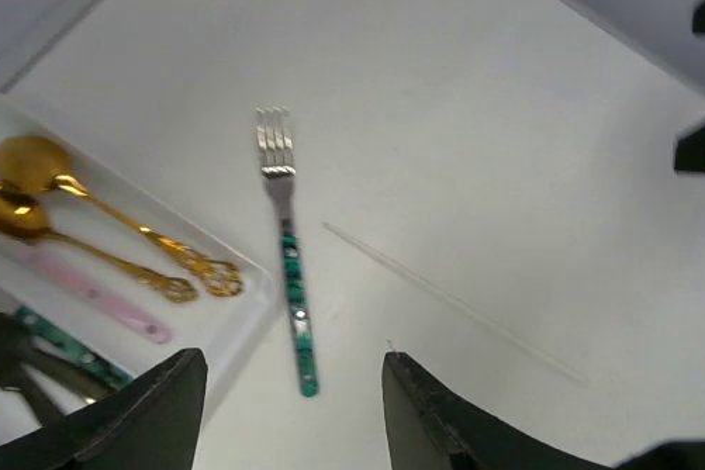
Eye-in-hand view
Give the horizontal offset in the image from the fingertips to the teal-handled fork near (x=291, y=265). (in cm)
Around 1.0 cm to the left.
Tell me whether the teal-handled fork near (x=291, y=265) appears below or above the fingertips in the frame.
In the frame, the teal-handled fork near (x=291, y=265) is above the fingertips.
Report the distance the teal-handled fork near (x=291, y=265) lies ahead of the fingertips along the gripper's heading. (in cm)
Estimated 18.9 cm.
